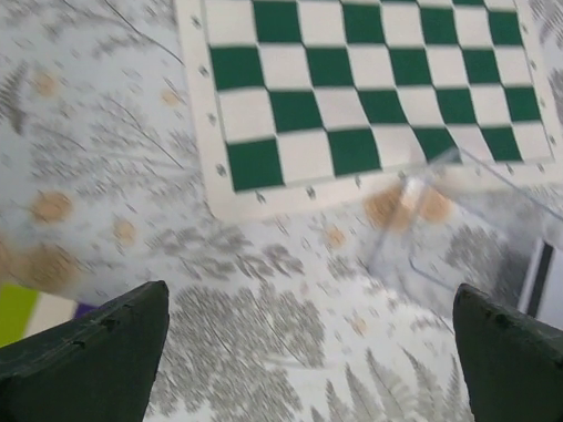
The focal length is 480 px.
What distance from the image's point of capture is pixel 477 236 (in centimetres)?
38.4

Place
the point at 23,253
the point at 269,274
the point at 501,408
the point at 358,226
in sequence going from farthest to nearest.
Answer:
the point at 358,226, the point at 269,274, the point at 23,253, the point at 501,408

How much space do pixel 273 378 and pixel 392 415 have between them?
94 mm

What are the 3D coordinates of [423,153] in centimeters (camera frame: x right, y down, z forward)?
(11.5, -4.6, 37.9)

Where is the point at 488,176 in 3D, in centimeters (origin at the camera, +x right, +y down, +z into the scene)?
(17.2, -2.9, 38.6)

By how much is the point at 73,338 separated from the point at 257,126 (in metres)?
0.269

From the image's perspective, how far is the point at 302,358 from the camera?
1.067 ft

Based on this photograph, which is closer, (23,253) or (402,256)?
(23,253)

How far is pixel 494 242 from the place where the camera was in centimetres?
38.7

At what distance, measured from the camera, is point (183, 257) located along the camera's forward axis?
320 millimetres

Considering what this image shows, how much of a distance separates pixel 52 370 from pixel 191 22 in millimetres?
317

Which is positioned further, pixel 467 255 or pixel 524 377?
pixel 467 255

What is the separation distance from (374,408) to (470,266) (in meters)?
0.138

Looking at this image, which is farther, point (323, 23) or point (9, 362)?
point (323, 23)

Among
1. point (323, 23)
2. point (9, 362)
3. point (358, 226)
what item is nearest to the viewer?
point (9, 362)

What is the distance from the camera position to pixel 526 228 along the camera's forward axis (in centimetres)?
39.9

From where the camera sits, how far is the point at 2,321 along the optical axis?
0.257m

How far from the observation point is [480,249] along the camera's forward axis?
38.1 cm

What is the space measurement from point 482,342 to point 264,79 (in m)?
0.283

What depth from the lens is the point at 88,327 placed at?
106mm

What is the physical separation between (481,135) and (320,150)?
150 mm

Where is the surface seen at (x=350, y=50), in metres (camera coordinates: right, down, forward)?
(0.057, -0.129, 0.386)

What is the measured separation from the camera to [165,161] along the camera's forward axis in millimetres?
330
